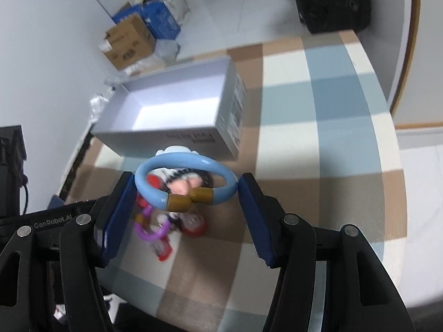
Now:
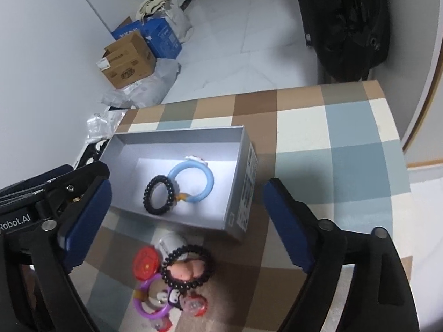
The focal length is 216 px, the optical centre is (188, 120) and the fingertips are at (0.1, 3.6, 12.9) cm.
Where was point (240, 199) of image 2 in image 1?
[229, 112]
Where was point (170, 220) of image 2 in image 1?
[168, 128]
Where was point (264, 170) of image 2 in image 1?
[252, 100]
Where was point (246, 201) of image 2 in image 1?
[237, 120]
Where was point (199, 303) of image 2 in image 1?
[197, 218]
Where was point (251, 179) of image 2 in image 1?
[240, 104]
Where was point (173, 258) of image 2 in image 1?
[172, 178]
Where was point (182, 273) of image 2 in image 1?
[181, 187]
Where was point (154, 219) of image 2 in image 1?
[152, 132]
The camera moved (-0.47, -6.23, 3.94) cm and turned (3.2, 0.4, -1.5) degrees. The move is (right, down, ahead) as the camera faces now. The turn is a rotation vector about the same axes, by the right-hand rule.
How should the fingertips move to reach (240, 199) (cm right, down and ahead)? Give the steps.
Same point in image 1: (229, 112)
Lens distortion: too large to triangulate
Depth by eye ≈ 17.0 cm
Right of the camera ≈ 4.4 cm
Down from the camera ≈ 6.7 cm
From the fingertips = (right, down, depth) − fingertips = (4.4, 6.7, 17.0) − (0.1, 3.6, 12.9) = (4.3, 3.1, 4.1) cm
Between the fingers? no
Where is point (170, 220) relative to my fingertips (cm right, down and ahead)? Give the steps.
Same point in image 1: (168, 128)
Lens distortion: too large to triangulate
Depth by eye ≈ 16.0 cm
Right of the camera ≈ -1.5 cm
Down from the camera ≈ 8.0 cm
From the fingertips = (right, down, depth) − fingertips = (-1.5, 8.0, 16.0) − (0.1, 3.6, 12.9) = (-1.6, 4.4, 3.1) cm
Between the fingers? no
